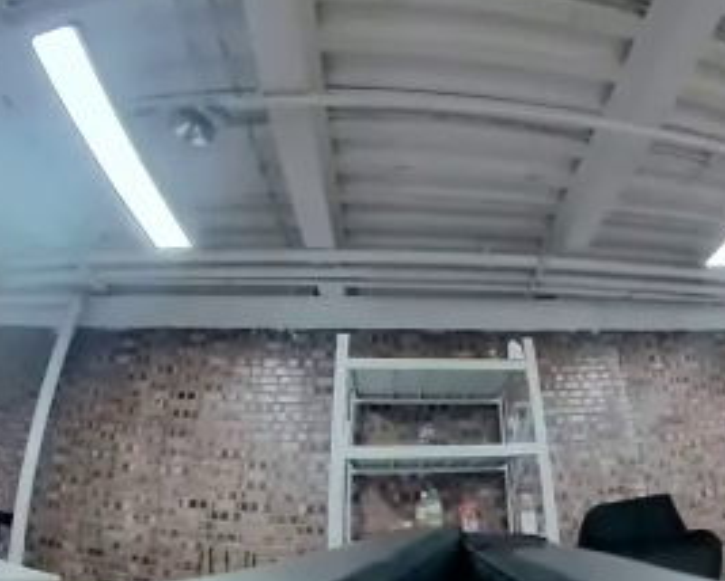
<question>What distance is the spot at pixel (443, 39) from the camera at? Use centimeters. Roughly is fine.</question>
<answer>Somewhere near 171 cm.</answer>
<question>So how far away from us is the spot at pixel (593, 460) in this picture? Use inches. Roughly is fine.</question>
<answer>86 in or so.</answer>
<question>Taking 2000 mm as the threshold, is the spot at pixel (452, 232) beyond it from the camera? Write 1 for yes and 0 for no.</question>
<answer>1</answer>
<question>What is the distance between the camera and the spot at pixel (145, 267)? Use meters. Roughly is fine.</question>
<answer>The depth is 2.78 m.</answer>
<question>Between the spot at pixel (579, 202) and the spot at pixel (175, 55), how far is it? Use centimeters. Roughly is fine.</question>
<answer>I'd say 229 cm.</answer>
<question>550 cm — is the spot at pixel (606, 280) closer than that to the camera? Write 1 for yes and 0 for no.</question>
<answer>1</answer>
